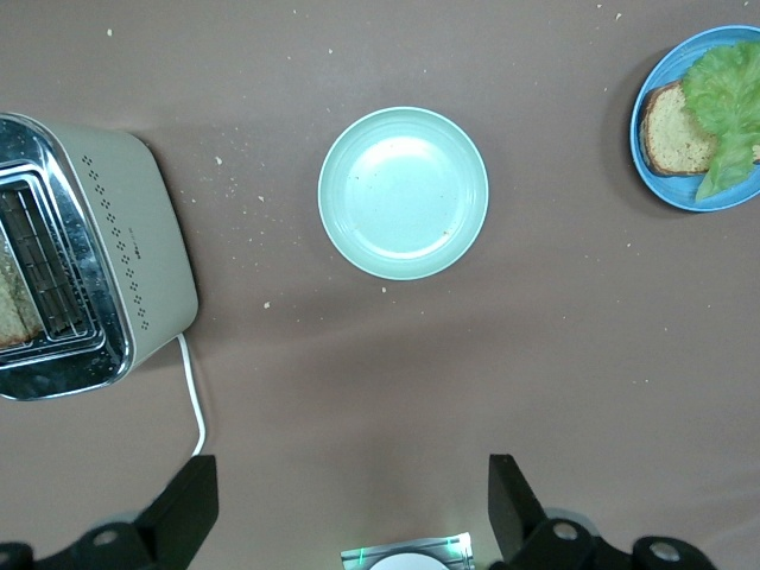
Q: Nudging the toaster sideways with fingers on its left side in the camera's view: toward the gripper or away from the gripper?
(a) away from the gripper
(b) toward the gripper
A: (b) toward the gripper
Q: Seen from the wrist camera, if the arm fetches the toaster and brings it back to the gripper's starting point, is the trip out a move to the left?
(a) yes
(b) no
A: (a) yes
